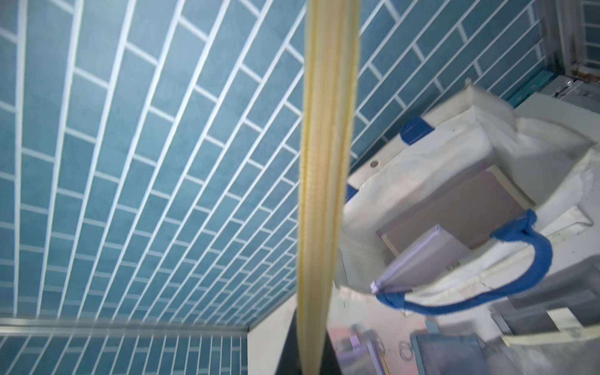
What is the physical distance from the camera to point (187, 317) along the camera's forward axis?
2.445 ft

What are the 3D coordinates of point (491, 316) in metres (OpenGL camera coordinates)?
(0.313, -0.191, -0.348)

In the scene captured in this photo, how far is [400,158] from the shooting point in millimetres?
347

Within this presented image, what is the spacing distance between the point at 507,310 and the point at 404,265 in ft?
0.756

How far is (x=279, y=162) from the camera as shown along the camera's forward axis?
422mm

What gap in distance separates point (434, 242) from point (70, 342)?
3.052 ft

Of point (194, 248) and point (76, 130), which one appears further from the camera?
point (194, 248)

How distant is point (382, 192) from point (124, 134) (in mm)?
441

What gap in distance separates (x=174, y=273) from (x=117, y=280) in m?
0.130

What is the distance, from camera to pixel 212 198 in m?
0.443

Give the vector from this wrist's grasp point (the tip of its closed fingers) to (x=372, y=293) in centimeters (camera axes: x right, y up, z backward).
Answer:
(9.1, -7.3, -18.1)

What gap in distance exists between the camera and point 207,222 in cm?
48.3

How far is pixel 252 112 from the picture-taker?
13.83 inches

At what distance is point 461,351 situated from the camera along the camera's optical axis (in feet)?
1.186

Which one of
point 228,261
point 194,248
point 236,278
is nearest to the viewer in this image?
point 194,248

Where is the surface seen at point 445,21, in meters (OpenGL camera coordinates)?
(0.224, 0.250, -0.329)

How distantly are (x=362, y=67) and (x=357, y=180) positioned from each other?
0.174m

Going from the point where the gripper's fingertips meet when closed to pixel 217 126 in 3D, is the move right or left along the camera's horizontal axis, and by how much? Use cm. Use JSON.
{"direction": "left", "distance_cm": 14.1}

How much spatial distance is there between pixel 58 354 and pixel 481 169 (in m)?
1.071

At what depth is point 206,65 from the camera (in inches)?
11.66

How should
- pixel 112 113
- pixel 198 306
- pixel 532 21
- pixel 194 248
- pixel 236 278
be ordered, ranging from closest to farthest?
pixel 112 113, pixel 532 21, pixel 194 248, pixel 236 278, pixel 198 306

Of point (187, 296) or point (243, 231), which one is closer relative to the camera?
point (243, 231)

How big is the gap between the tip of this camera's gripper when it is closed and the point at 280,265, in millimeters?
591

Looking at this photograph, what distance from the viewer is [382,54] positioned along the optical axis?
0.339 metres

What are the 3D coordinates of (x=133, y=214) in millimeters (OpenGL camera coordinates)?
(-340, -41, -423)

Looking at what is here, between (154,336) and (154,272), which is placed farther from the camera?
(154,336)

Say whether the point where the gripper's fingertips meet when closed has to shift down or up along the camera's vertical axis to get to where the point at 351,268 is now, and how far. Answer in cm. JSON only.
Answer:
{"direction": "down", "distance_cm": 6.9}
